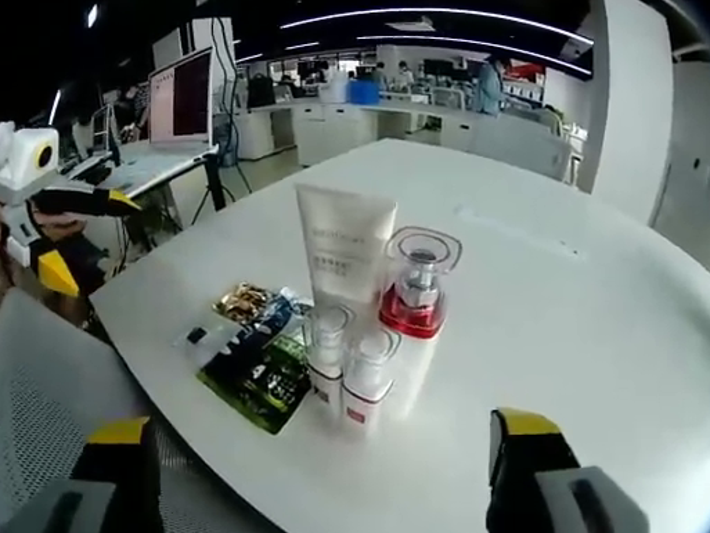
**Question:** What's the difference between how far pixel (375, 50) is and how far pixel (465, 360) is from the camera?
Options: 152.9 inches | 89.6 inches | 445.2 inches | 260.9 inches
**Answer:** 152.9 inches

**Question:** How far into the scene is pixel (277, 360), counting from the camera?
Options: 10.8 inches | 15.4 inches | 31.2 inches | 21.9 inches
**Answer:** 10.8 inches

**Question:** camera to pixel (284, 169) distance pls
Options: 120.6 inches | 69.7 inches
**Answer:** 120.6 inches

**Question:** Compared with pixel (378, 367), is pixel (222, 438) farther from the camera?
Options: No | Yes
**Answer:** Yes

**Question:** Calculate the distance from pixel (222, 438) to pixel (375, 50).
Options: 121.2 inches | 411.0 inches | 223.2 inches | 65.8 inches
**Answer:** 223.2 inches

